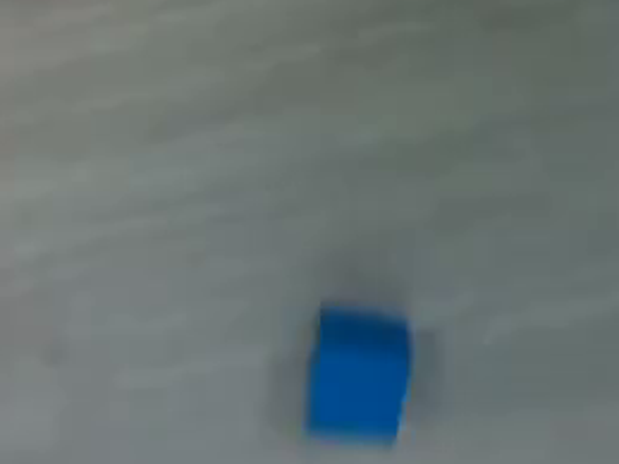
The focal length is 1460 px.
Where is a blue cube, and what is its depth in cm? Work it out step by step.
Position in the image: (362, 359)
Edge pixels: (352, 437), (368, 312)
Span in pixels = sqrt((368 - 352)^2 + (437 - 312)^2) = 126 px
True span: about 3.5 cm
Distance = focal length * true span / span in pixels = 1460 * 3.5 / 126 = 40.6 cm
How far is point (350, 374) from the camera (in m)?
0.380
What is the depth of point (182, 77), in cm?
38.1
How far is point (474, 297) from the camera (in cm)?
40.5
